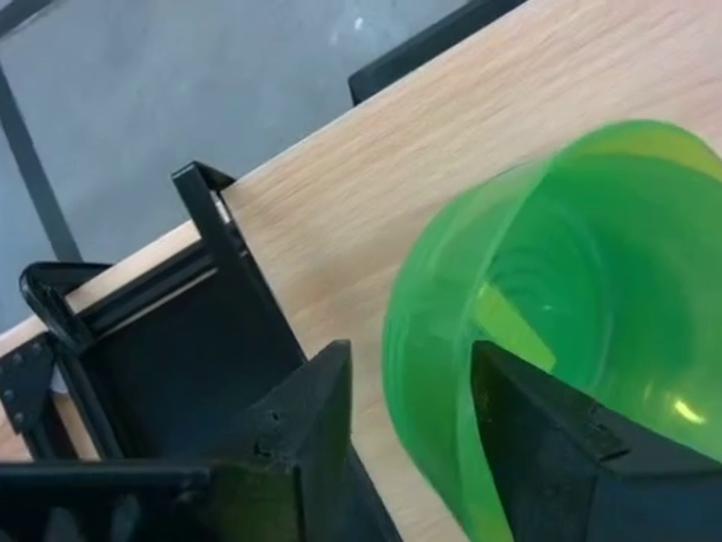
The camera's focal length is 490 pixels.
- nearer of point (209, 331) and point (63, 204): Point (209, 331).
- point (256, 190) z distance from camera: 210 millimeters.
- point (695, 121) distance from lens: 176 millimeters.
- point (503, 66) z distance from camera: 191 millimeters.
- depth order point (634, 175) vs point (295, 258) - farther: Point (295, 258).
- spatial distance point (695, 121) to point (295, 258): 161 millimeters.
